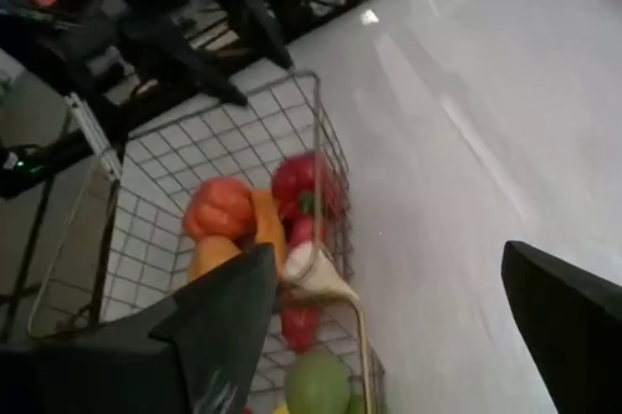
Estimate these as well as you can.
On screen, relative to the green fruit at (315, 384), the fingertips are higher.
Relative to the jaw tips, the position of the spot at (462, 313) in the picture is lower.
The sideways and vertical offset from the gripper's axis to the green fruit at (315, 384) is 1.5in to the left and 6.6in down.
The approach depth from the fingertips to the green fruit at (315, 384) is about 4.7in.
